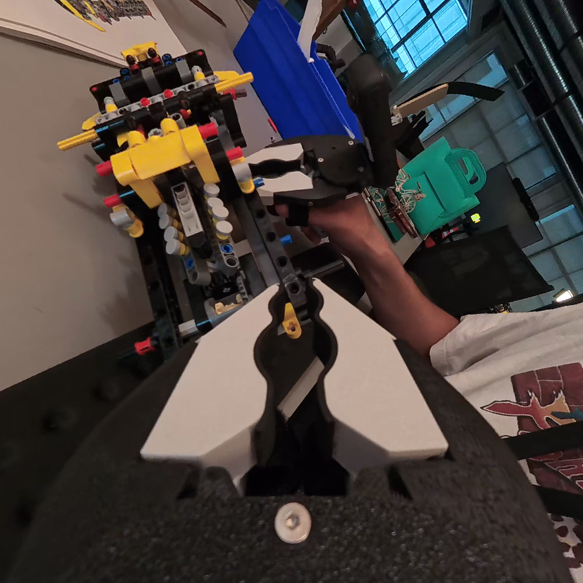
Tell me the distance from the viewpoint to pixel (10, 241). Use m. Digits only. 0.170
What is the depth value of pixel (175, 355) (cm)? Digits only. 8.9
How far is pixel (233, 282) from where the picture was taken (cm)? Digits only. 15.6
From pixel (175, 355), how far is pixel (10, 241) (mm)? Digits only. 148
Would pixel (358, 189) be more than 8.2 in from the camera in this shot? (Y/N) Y.
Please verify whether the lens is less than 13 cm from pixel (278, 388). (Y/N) N.
